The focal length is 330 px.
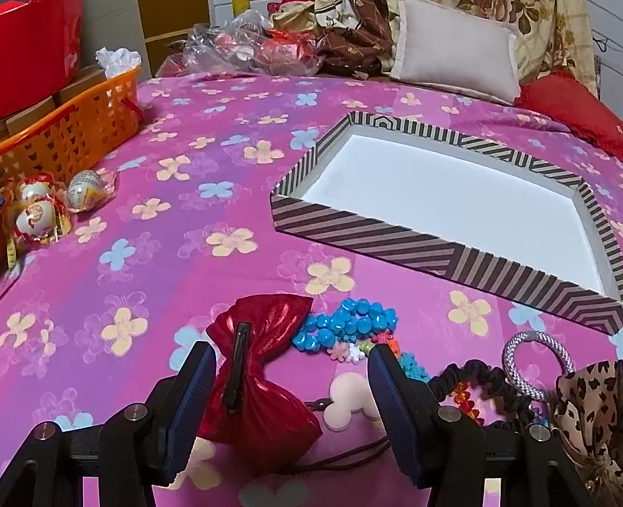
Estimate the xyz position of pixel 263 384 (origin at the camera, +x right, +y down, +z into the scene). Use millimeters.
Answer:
(-25, 70, 164)

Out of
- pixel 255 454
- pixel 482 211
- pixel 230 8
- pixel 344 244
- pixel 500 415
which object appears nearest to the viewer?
pixel 255 454

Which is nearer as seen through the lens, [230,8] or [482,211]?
[482,211]

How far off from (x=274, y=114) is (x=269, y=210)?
0.897ft

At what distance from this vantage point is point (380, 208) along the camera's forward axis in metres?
0.299

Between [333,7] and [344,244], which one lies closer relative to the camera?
[344,244]

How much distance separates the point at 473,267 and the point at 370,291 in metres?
0.078

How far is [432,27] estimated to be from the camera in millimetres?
782

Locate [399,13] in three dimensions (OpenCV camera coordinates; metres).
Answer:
(0.297, -0.777, 0.821)

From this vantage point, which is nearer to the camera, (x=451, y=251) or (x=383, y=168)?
(x=451, y=251)

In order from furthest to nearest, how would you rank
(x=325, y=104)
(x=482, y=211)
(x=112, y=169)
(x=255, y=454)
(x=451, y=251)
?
1. (x=325, y=104)
2. (x=112, y=169)
3. (x=482, y=211)
4. (x=451, y=251)
5. (x=255, y=454)

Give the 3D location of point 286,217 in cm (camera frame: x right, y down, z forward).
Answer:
(-2.0, -2.9, 26.1)

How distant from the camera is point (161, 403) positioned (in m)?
0.077

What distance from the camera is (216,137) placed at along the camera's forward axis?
43.9cm

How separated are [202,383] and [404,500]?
0.122m

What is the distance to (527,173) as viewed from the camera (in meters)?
0.344

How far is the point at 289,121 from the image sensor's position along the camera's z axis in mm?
471

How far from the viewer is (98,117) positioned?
390mm

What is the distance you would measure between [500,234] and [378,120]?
216mm

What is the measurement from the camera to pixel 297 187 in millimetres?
295

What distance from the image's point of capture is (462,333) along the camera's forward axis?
201 millimetres

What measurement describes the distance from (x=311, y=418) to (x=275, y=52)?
2.989 feet

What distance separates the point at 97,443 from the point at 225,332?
0.133 meters
